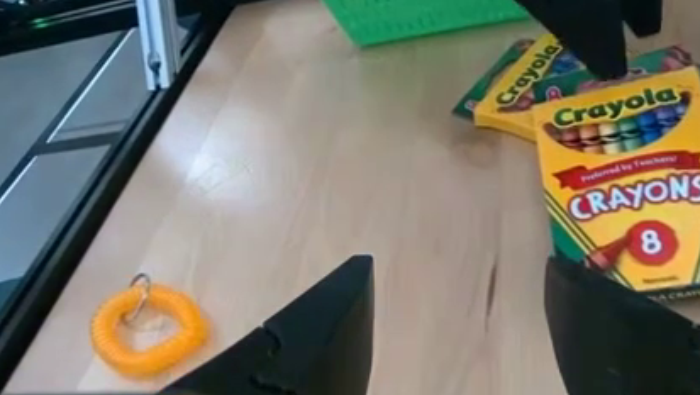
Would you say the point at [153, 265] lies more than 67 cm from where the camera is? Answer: no
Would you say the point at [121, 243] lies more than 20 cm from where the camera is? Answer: yes
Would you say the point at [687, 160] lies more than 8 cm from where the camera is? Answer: yes
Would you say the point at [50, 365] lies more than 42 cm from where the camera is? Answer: no
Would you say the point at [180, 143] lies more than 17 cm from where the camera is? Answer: yes
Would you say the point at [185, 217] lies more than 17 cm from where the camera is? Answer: yes
